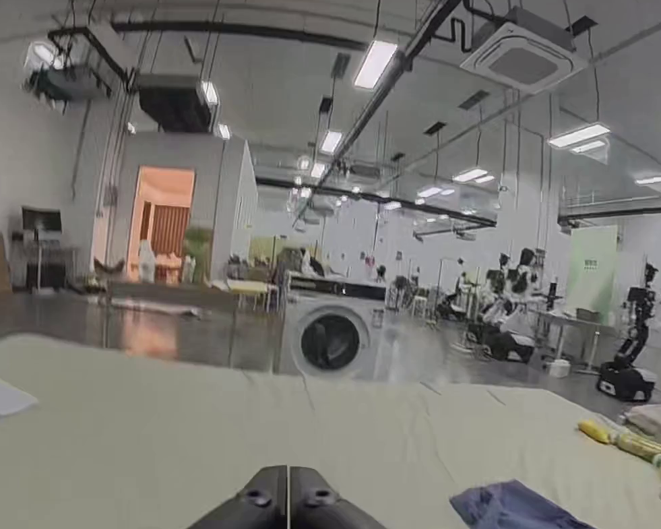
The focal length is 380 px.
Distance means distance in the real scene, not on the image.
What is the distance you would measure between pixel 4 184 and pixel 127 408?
560.7 centimetres

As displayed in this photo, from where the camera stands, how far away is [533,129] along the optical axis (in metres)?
7.16

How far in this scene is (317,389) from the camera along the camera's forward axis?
1.05 m

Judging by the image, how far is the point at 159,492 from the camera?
17.42 inches

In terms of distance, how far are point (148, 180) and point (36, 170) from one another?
2372mm

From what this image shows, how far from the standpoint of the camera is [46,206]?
17.022 feet

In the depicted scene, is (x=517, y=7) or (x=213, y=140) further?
(x=213, y=140)

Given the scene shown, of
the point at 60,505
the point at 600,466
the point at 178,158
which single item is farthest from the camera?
the point at 178,158

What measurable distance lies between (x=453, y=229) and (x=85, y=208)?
7.69 metres

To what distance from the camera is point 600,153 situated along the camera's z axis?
8.12 m

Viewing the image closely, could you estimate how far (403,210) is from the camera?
8.89 meters

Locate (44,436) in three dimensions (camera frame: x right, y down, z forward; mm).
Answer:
(-485, 285, 478)

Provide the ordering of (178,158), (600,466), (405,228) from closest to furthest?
(600,466) → (178,158) → (405,228)

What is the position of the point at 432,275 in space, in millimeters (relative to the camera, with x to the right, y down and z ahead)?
(2372, 222, 8725)

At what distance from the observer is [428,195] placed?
8899 mm

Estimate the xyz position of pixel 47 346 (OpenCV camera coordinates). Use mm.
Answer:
(-866, 234, 935)

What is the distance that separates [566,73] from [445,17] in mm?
1391

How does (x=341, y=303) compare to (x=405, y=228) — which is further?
(x=405, y=228)

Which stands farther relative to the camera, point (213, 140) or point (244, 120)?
point (244, 120)

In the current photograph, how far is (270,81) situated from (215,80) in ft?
4.42

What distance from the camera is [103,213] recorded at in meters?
5.98

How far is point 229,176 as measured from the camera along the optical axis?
22.463ft

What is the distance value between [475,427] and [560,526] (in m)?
0.44
